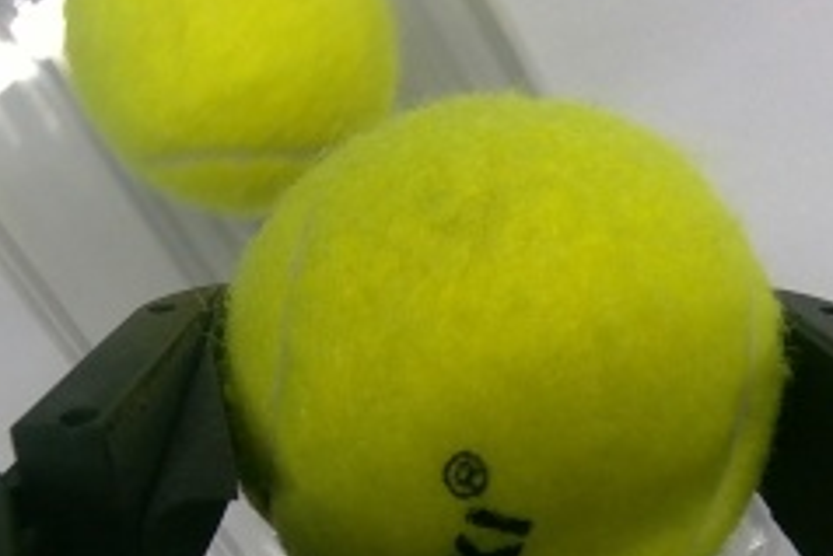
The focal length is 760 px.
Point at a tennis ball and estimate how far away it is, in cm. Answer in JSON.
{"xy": [229, 57], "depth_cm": 13.8}
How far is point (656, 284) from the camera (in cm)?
7.7
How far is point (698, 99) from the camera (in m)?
0.203
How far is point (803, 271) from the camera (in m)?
0.216
